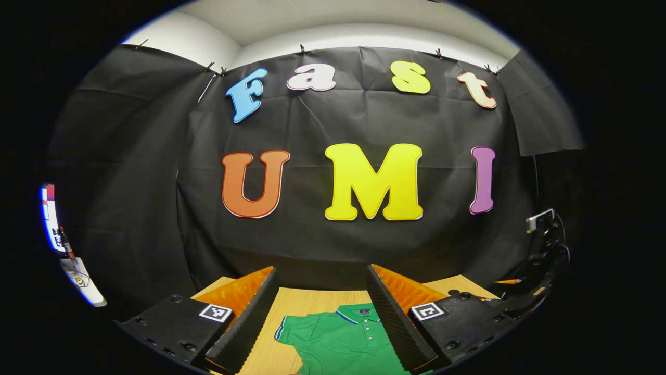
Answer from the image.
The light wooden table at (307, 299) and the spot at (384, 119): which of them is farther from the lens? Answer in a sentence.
That would be the spot at (384, 119).
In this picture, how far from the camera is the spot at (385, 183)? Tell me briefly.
54.4 cm.
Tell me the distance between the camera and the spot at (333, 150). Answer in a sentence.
I'd estimate 55.3 cm.
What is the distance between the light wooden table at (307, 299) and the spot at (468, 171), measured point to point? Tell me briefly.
Looks like 84.9 cm.
